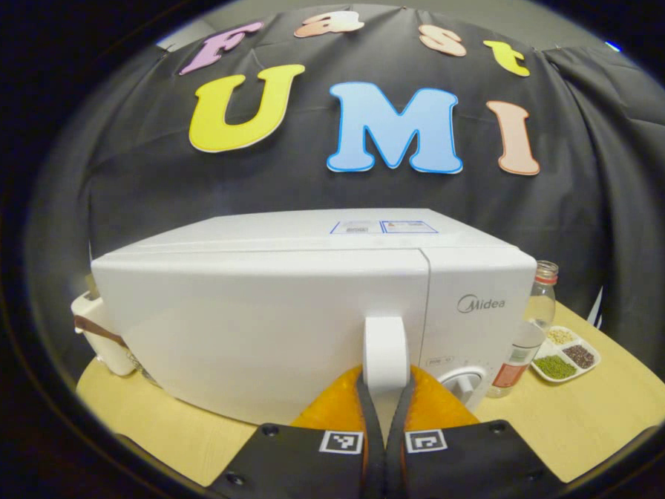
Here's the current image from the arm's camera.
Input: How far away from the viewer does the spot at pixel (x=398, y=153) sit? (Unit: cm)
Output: 57.0 cm
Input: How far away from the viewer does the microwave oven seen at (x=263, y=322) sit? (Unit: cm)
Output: 13.7 cm
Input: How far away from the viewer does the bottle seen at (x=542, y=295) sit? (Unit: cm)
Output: 17.2 cm
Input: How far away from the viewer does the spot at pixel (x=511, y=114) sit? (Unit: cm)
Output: 47.9 cm
